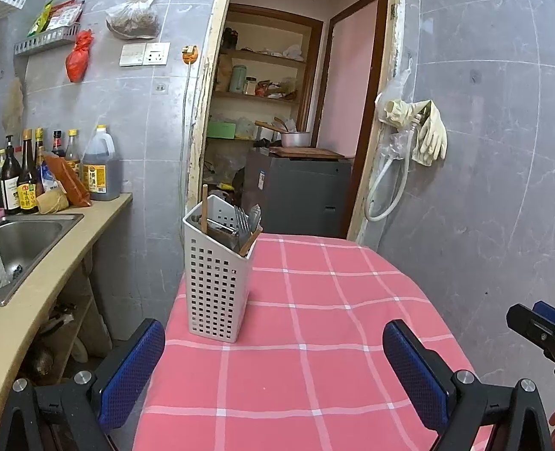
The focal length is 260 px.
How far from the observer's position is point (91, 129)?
0.713m

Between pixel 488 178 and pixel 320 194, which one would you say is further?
pixel 320 194

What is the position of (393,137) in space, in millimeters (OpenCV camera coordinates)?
(427, -332, 875)

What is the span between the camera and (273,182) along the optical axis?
135.0 cm

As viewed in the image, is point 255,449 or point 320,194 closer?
point 255,449

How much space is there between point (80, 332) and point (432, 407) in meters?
1.277

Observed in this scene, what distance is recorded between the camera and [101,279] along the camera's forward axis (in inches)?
36.11

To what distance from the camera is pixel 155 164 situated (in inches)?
32.79

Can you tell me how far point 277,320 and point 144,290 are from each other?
0.838 metres

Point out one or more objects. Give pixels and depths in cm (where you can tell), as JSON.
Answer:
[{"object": "forks", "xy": [243, 219], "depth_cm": 38.1}, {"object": "white holder", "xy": [216, 282], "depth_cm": 29.7}, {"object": "pink checked cloth", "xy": [312, 355], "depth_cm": 32.3}, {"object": "wooden stick", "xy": [204, 208]}, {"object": "sink", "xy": [18, 244]}]

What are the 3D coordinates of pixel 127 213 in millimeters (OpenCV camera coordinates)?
(-552, -52, 864)

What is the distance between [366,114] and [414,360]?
1.171 metres

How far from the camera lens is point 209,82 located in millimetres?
791

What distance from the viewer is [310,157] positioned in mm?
1388

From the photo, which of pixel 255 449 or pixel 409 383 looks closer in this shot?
pixel 409 383

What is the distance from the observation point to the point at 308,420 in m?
0.223

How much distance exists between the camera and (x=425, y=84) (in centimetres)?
85.8

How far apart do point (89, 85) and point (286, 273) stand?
0.909 meters
